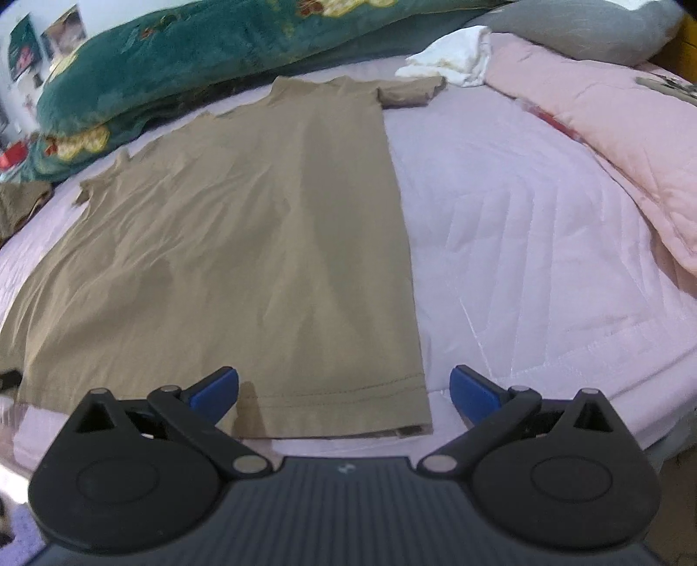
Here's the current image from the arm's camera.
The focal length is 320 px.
The camera is separated from pixel column 593, row 227 by 16.3 cm.
The direct distance between pixel column 119, row 251 and pixel column 221, row 236 works out to 12.4 cm.
Along the camera's viewing axis, pixel column 421, row 441 is 11.3 cm out.
